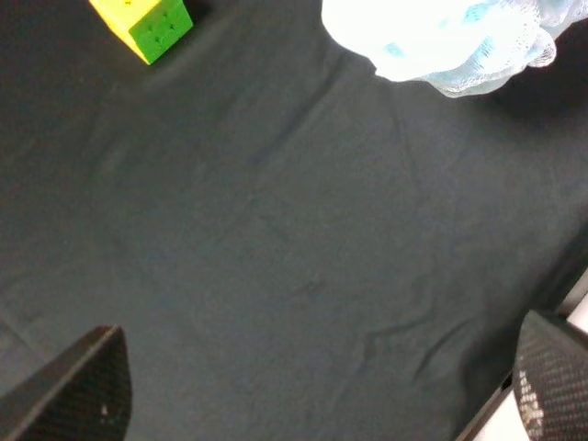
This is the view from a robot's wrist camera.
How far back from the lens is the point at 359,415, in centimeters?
approximately 41.7 cm
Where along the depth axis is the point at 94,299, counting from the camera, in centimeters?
approximately 45.7 cm
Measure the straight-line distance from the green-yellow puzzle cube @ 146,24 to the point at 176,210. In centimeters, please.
approximately 15.7 cm
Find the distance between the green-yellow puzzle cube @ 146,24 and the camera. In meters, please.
approximately 0.468 m
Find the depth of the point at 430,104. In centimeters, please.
approximately 47.4 cm
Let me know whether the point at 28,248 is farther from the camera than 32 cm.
yes
